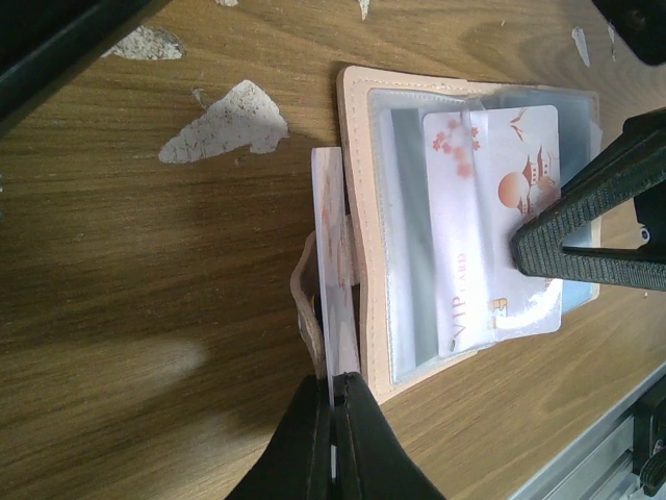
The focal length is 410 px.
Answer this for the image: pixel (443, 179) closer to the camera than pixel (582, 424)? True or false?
true
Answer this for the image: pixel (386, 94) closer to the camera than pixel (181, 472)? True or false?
false
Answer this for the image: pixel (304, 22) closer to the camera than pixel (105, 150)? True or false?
false
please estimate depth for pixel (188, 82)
~0.095 metres
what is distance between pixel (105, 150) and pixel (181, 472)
~0.079 metres
